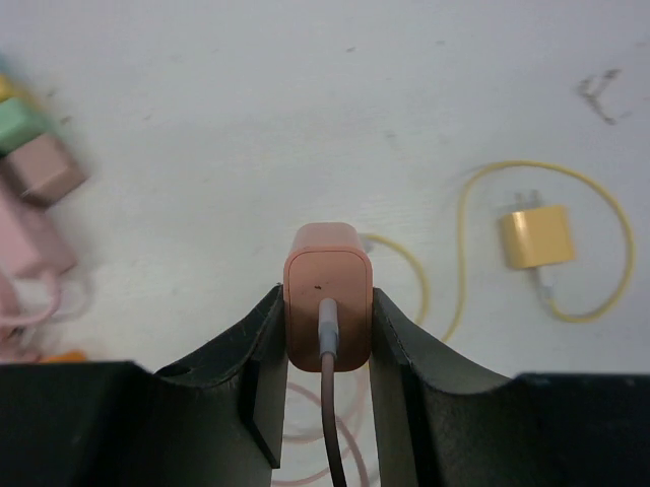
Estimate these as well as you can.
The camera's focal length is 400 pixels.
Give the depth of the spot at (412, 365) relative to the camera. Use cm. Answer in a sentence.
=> From the viewpoint of this photo, the spot at (412, 365) is 7.7 cm away.
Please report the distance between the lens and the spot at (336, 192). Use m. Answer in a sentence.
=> The spot at (336, 192) has a depth from the camera of 0.322 m.
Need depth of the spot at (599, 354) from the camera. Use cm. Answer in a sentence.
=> In this image, the depth of the spot at (599, 354) is roughly 30.7 cm.
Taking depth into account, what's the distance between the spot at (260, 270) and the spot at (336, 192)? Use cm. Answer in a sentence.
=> From the spot at (260, 270) to the spot at (336, 192) it is 8.7 cm.
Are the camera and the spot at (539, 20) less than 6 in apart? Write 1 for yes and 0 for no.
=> 0
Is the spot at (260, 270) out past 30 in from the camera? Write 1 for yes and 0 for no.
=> 0
